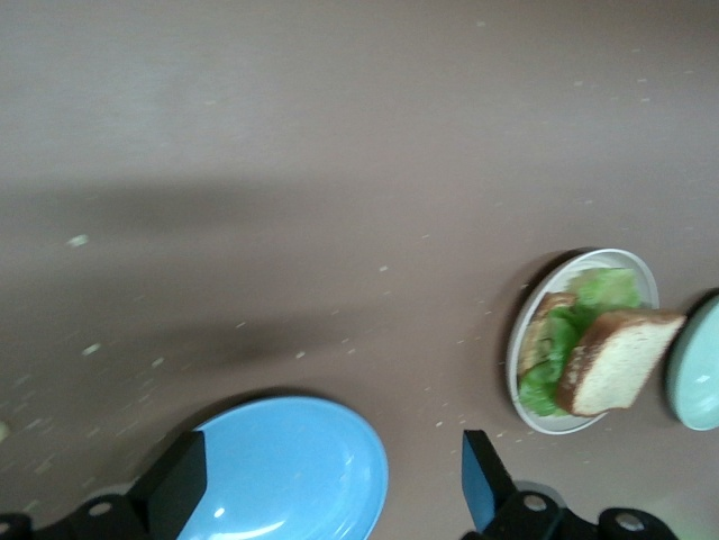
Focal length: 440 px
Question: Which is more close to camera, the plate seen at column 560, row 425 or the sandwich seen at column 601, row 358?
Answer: Looking at the plate seen at column 560, row 425 and the sandwich seen at column 601, row 358, what sits nearer the lens is the sandwich.

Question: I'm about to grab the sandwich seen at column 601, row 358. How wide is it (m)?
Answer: To fit around the sandwich seen at column 601, row 358, the fingers should spread 0.117m.

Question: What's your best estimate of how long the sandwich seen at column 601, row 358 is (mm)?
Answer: From one end to the other, the sandwich seen at column 601, row 358 is roughly 167mm.

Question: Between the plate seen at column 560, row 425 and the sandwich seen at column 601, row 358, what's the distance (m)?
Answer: The sandwich seen at column 601, row 358 lies at a distance from the plate seen at column 560, row 425 of about 0.132m.

